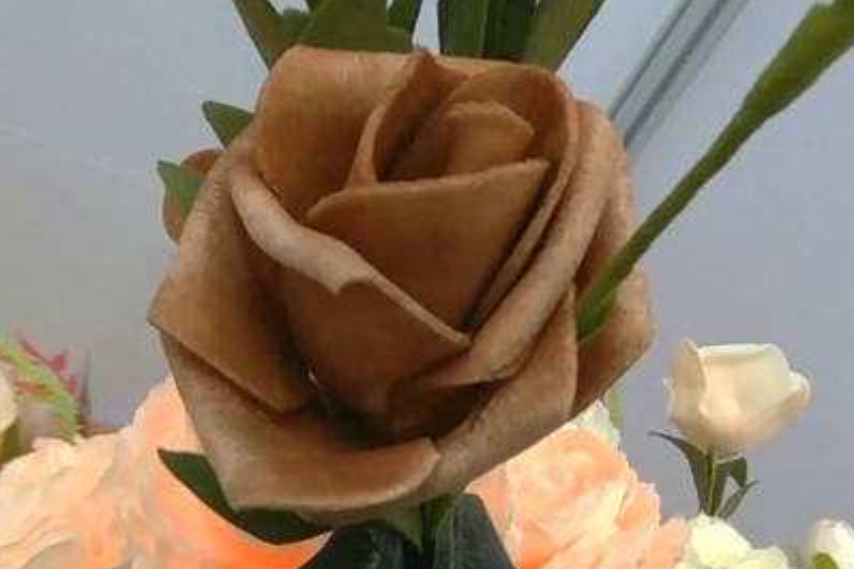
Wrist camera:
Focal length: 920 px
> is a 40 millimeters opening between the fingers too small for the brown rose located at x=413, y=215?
Yes
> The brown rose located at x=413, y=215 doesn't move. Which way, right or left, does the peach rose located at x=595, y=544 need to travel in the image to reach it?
Left
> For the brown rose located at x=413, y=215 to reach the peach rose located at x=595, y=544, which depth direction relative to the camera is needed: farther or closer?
Farther
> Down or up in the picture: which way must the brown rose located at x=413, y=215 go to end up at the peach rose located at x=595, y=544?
Down
